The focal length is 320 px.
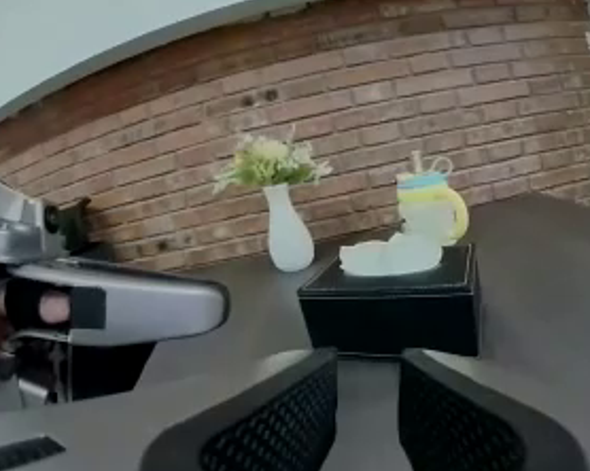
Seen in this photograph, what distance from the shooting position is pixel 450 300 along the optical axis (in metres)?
0.289

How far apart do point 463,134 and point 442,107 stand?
10.3 cm

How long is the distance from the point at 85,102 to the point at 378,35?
0.969 m

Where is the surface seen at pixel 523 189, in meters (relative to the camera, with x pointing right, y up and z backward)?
(0.686, 0.126, -0.799)

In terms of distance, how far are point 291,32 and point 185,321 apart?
2.906 ft

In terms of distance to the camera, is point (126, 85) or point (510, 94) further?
point (126, 85)

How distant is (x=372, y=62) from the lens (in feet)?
2.591

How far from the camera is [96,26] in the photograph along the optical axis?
0.766 metres

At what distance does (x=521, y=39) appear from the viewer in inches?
26.82

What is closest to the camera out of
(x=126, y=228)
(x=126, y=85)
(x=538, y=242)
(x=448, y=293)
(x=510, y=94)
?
(x=448, y=293)

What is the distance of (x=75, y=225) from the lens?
909mm

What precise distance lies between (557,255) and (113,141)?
4.006 ft

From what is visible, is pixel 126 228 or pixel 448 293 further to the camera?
pixel 126 228

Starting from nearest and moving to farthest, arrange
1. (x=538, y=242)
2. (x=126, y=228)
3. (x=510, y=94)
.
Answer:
1. (x=538, y=242)
2. (x=510, y=94)
3. (x=126, y=228)

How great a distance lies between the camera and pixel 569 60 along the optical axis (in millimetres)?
661

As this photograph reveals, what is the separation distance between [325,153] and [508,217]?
1.718ft

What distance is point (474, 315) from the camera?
11.10 inches

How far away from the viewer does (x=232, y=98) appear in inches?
34.82

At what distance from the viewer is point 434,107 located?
0.790 metres

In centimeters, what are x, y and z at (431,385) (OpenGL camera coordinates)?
(4.0, -4.7, -8.8)

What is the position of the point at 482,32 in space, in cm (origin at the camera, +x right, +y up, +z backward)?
(52.6, 59.1, -70.3)

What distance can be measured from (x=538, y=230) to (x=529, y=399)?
0.661 m
